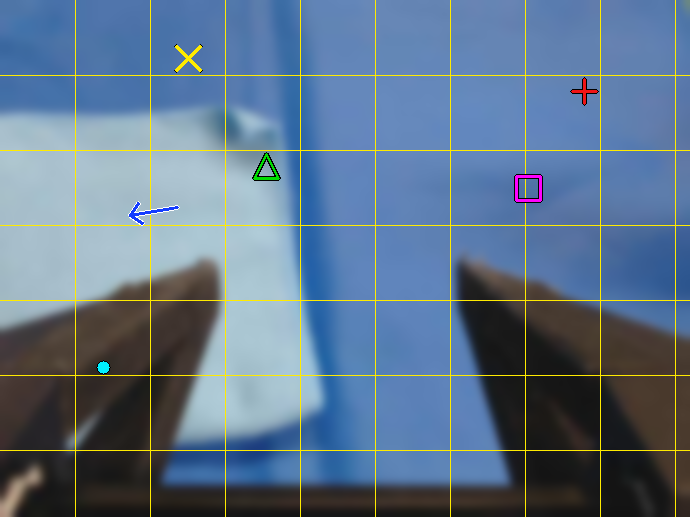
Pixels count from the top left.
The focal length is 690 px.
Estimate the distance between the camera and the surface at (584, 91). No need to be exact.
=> I'd estimate 371 mm.
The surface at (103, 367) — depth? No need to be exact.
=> 102 mm from the camera.
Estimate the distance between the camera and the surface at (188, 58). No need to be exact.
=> I'd say 345 mm.
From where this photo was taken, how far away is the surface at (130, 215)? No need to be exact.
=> That's 296 mm.
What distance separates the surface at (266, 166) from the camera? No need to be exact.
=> The surface at (266, 166) sits about 321 mm away.
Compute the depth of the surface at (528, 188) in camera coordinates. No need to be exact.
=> The camera is 339 mm from the surface at (528, 188).
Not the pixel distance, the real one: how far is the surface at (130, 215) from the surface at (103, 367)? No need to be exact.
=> It's about 204 mm.
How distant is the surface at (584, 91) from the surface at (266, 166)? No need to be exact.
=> roughly 181 mm
